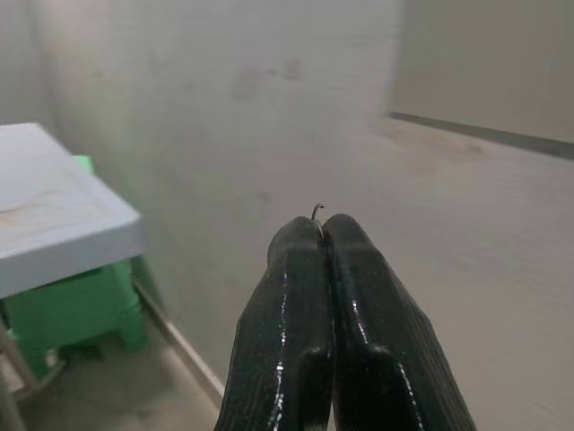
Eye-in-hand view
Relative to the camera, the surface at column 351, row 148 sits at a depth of 38.9 centimetres.
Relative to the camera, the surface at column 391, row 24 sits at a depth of 31.8 centimetres.
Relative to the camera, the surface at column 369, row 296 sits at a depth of 6.4 centimetres.
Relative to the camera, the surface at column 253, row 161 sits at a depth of 53.8 centimetres.
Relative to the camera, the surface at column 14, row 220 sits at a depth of 40.1 centimetres.
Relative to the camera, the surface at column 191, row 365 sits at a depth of 101.1 centimetres.
